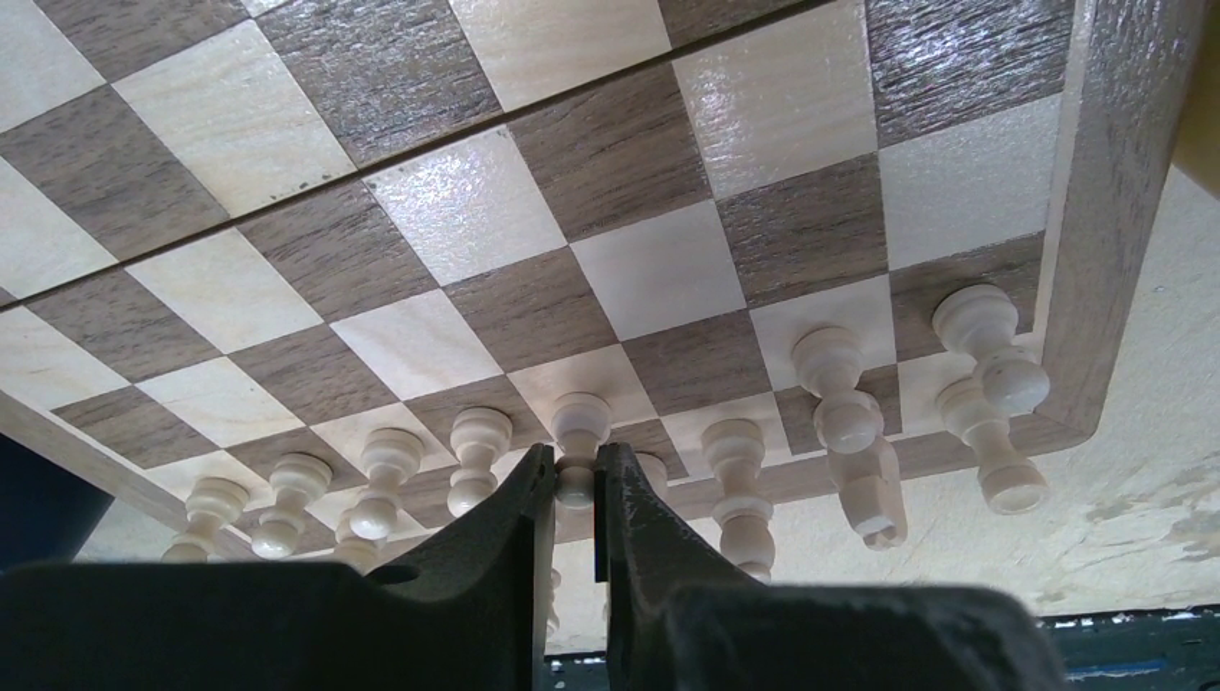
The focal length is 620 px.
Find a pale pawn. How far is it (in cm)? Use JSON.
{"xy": [976, 313], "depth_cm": 13.2}
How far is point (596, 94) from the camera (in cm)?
10.5
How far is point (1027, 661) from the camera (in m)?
0.03
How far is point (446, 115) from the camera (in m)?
0.11
